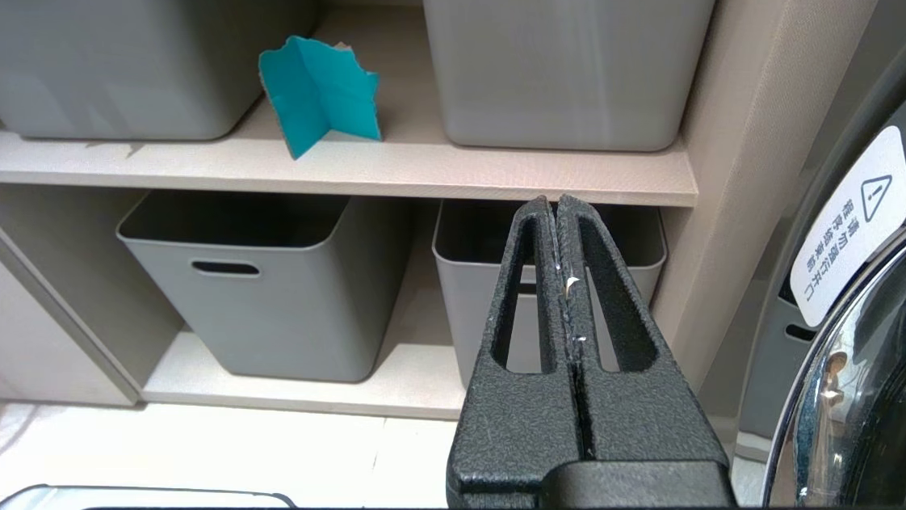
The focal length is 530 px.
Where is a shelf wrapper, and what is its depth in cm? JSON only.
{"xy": [320, 96], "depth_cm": 52.6}
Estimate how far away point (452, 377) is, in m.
0.797
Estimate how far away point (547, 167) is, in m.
0.506
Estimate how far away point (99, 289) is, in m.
0.688
